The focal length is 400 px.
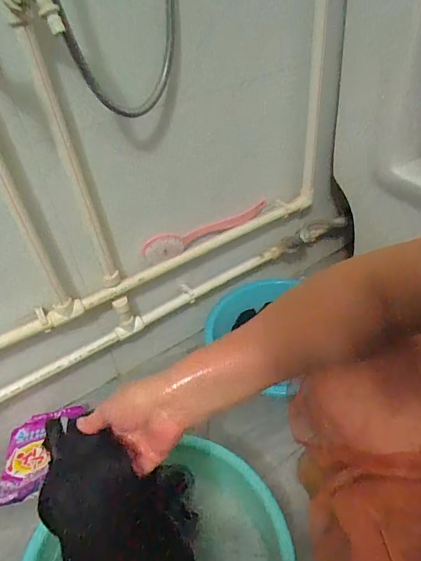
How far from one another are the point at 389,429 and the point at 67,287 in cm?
59.8

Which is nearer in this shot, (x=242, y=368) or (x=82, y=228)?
(x=242, y=368)

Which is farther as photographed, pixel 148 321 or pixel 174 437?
pixel 148 321

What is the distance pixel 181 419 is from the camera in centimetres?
35.9

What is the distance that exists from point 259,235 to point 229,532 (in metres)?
0.62

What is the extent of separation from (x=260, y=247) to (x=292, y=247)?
0.09 meters

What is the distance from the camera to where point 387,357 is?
0.38m

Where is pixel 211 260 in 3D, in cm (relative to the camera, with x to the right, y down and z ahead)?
(0.2, -4.7, 94.2)

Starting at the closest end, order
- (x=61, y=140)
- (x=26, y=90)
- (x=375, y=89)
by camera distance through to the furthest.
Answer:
(x=26, y=90), (x=61, y=140), (x=375, y=89)

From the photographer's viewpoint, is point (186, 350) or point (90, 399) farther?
point (186, 350)

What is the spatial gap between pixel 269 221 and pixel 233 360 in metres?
0.63

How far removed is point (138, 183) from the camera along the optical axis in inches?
32.04

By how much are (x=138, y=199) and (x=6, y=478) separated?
24.87 inches

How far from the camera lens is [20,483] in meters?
0.78

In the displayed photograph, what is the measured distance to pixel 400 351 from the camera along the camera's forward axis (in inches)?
14.83

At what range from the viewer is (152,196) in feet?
2.85

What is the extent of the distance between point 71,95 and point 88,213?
0.20m

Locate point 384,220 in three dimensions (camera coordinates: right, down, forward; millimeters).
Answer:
(379, -131, 866)

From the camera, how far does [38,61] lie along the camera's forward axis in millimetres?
527

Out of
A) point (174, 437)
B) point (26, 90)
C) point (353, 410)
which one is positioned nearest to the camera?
point (174, 437)

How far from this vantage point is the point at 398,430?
0.39 meters

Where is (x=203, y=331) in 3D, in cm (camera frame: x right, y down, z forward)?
(-1.8, 13.4, 105.6)

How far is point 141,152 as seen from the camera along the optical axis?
0.72 meters
